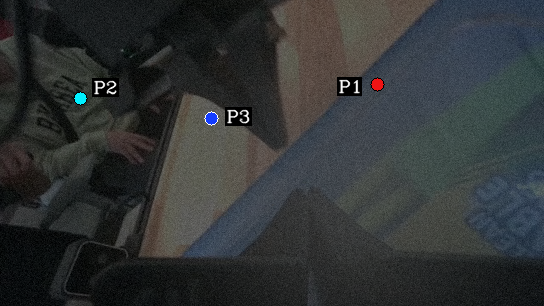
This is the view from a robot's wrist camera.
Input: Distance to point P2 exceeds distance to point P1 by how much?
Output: 86.0 cm.
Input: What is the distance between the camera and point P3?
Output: 31.7 cm.
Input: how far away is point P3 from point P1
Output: 21.3 cm.
